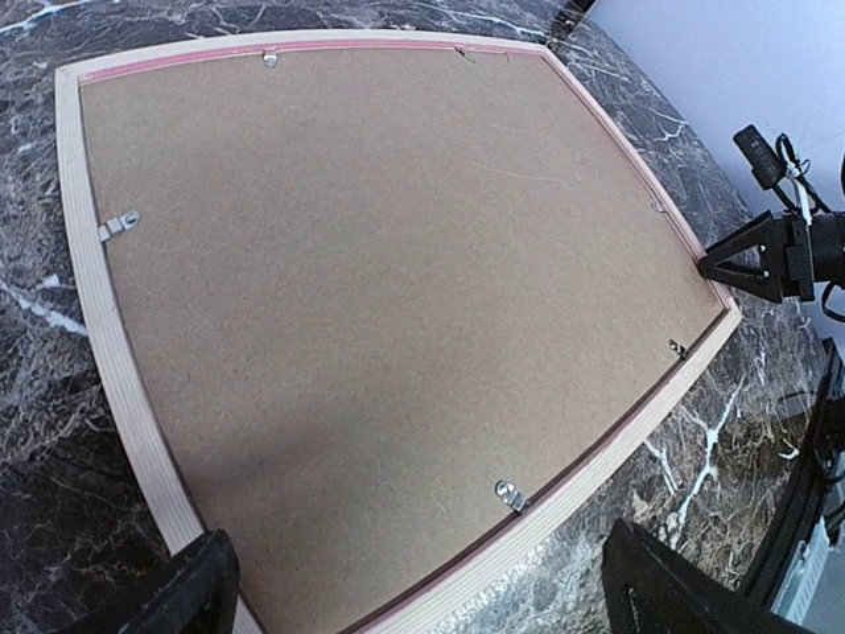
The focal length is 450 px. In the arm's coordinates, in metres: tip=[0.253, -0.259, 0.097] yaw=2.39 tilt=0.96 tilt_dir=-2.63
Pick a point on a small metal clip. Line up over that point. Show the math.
Small metal clip: pixel (508, 494)
Going straight down, the gripper lands at: (342, 549)
Gap right in the picture ≈ 0.074 m
Gap up in the picture ≈ 0.023 m
Picture right, in the arm's axes = (cos(yaw), sin(yaw)) = (cos(2.39), sin(2.39)) = (-0.731, 0.683)
Picture up, in the arm's axes = (-sin(yaw), cos(yaw)) = (-0.683, -0.731)
Move = gap right × picture right + gap up × picture up = 0.074 × (-0.731, 0.683) + 0.023 × (-0.683, -0.731) = (-0.070, 0.034) m
New position = tip + move = (0.253, -0.259) + (-0.070, 0.034) = (0.183, -0.225) m
Length of the move = √((-0.070)² + 0.034²) = 0.078 m
Lined up already (within 0.02 m)? 0.078 ≥ 0.02, so no
